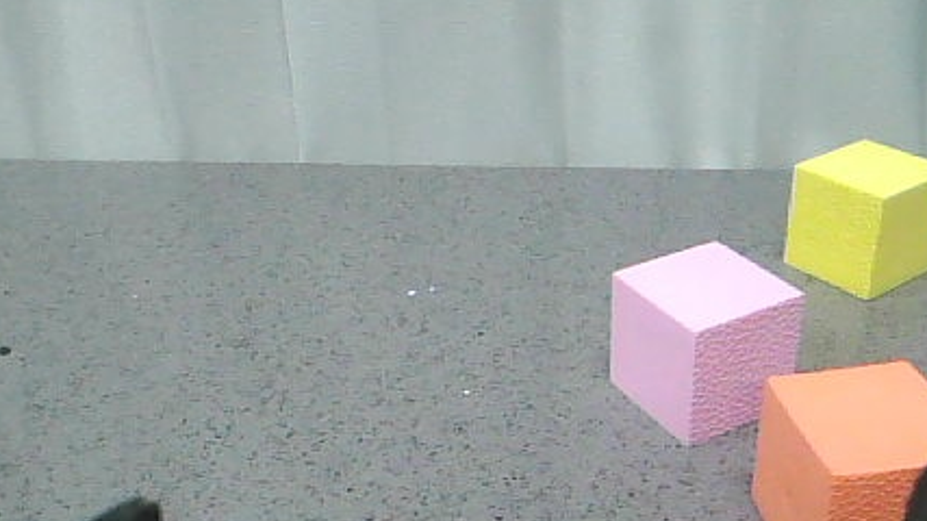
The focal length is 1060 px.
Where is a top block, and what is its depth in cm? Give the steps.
Position in the image: (867, 211)
Edges: (852, 291), (881, 147)
Apparent size = sqrt((881 - 852)**2 + (291 - 147)**2) = 147 px
Real size ~ 8.4 cm
Distance = focal length * real size / apparent size = 1060 * 8.4 / 147 = 60.6 cm
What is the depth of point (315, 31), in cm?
69.5
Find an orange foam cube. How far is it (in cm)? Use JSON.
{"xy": [847, 435], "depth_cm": 37.0}
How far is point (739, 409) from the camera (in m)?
0.470
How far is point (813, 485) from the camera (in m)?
0.369
